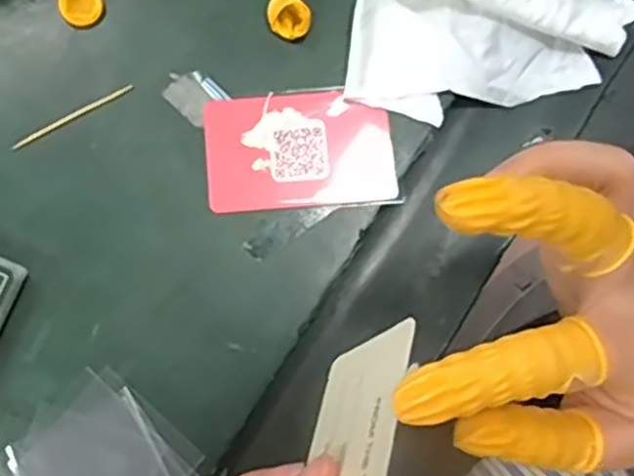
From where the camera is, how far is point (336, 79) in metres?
0.345

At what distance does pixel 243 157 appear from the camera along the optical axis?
0.336 meters

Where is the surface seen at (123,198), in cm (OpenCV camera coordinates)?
(-9.0, -1.8, 33.0)

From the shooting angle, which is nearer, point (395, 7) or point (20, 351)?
point (20, 351)

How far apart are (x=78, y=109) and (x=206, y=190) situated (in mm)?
73

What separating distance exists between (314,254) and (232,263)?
3.8cm

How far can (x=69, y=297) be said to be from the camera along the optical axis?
319 millimetres

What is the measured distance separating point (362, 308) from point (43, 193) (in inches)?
6.21

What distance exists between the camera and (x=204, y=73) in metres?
0.343

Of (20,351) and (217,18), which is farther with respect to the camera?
(217,18)

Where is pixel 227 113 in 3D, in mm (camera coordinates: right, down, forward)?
(-43, -59, 339)

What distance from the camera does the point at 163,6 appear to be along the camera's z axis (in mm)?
347

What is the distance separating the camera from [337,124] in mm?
342

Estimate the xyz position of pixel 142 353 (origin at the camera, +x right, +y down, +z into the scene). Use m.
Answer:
(-0.077, 0.051, 0.315)

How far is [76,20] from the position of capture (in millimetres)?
341

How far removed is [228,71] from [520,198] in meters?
0.189

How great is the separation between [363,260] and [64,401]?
0.148 meters

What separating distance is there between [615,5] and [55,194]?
11.39 inches

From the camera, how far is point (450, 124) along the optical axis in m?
0.353

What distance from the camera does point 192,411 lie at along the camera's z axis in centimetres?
31.3

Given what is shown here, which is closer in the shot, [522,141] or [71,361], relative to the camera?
[71,361]
